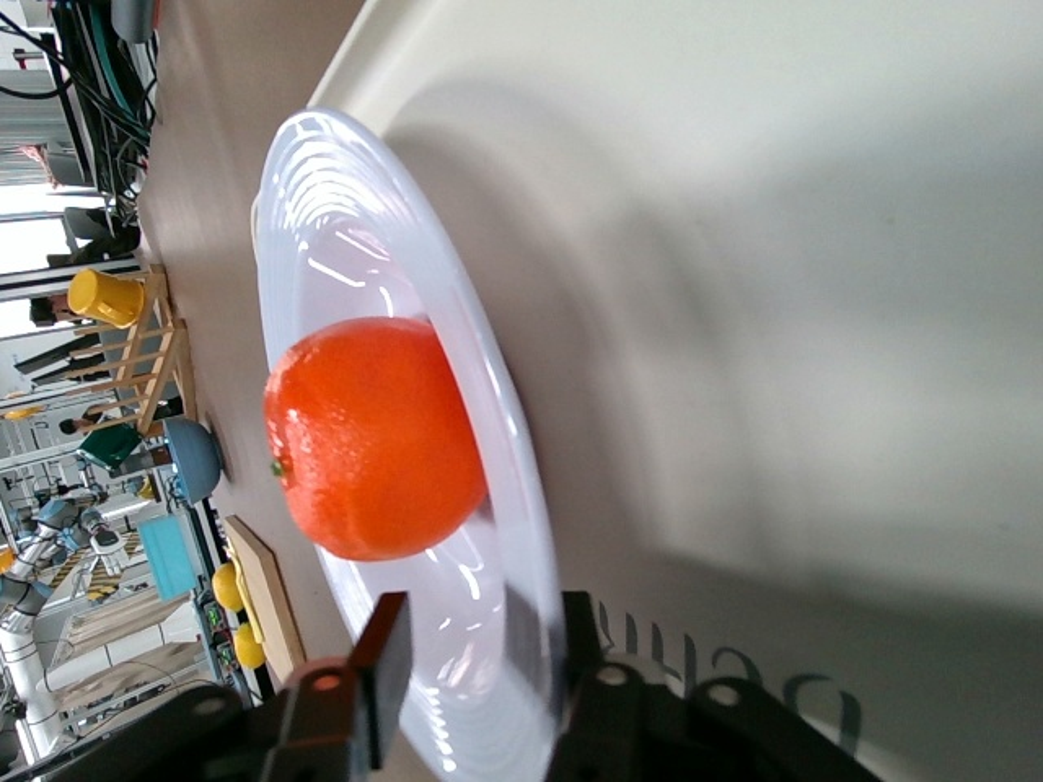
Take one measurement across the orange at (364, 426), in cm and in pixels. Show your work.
True size ≈ 6.8 cm
Edges: (328, 328), (412, 554)
Size in pixels = √((412 − 328)² + (554 − 328)²) = 241 px
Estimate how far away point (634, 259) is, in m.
0.136
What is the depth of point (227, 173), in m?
0.450
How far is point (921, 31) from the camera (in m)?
0.082
